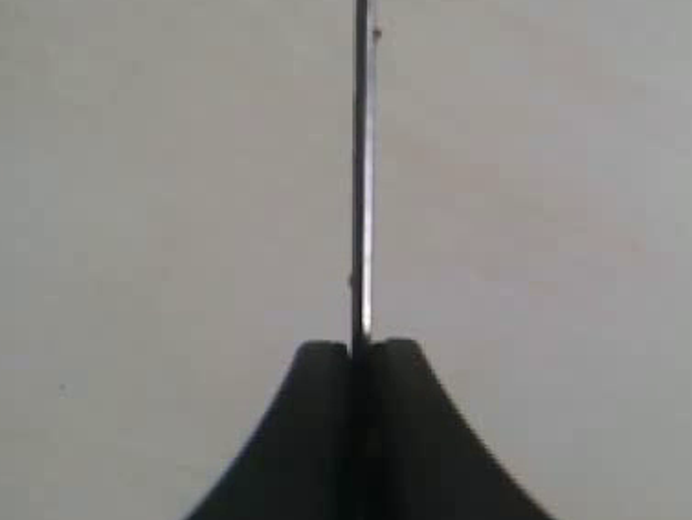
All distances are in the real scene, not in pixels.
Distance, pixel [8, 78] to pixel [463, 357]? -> 11.8 centimeters
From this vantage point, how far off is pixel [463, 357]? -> 21.8 centimeters
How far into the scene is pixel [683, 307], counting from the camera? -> 21.7 centimeters
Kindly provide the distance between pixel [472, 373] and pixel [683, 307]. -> 5.2 centimeters
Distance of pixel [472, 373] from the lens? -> 22.1 centimeters
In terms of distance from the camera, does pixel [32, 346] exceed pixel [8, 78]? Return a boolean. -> true
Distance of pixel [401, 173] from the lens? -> 19.3 centimeters
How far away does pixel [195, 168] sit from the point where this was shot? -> 18.8 centimeters
